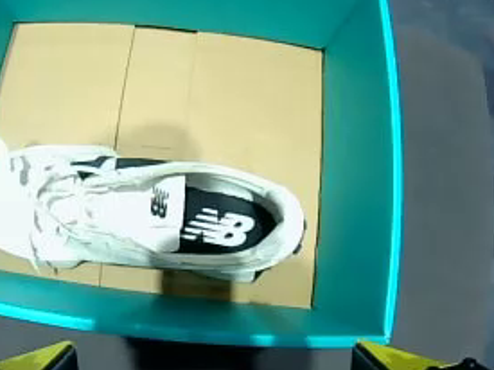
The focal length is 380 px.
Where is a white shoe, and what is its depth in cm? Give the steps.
Position in the image: (142, 212)
Opposite edges: (128, 267), (139, 163)
Size in pixels = √((139 − 128)² + (267 − 163)²) = 105 px
Physical size ≈ 7.5 cm
Distance from the camera = focal length × physical size / size in pixels = 380 × 7.5 / 105 = 27.1 cm
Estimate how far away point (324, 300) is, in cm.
34.6
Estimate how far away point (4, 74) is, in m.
0.350
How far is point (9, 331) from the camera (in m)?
0.332
